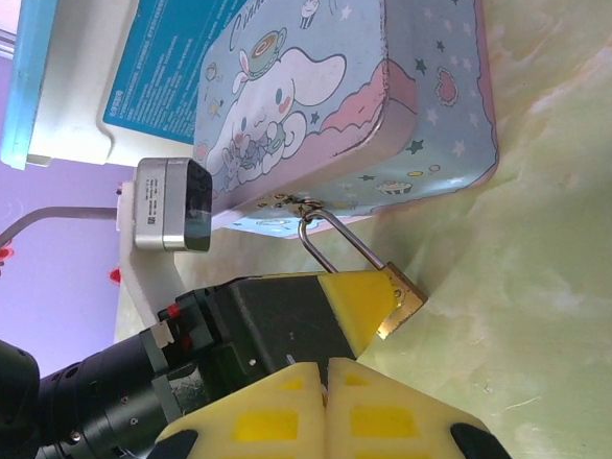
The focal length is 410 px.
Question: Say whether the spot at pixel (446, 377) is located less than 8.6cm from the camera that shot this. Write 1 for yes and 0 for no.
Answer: 0

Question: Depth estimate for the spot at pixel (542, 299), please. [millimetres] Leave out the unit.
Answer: 152

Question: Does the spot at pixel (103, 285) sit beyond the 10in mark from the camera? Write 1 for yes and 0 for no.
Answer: 1

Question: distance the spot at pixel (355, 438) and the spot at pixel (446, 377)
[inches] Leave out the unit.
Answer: 5.3

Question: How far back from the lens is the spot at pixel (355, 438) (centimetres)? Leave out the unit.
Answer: 6.3

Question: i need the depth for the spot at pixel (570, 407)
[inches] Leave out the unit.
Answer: 5.5

